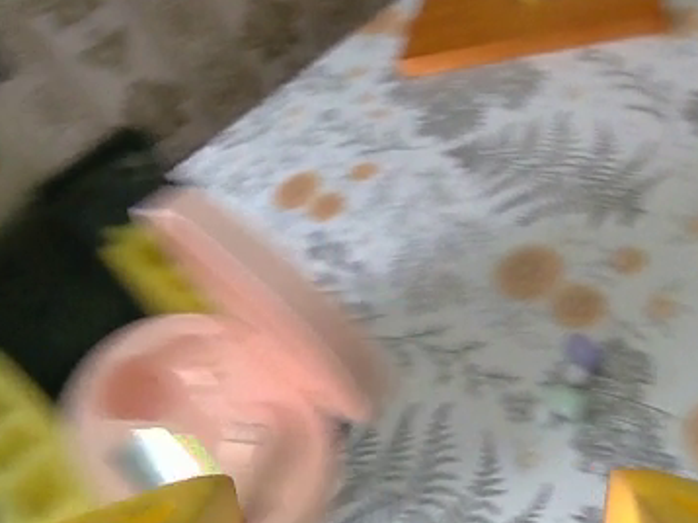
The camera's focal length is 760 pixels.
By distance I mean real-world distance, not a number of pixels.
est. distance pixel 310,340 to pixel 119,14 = 64.2 centimeters
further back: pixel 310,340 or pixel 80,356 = Pixel 80,356
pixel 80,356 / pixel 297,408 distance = 7.5 centimeters
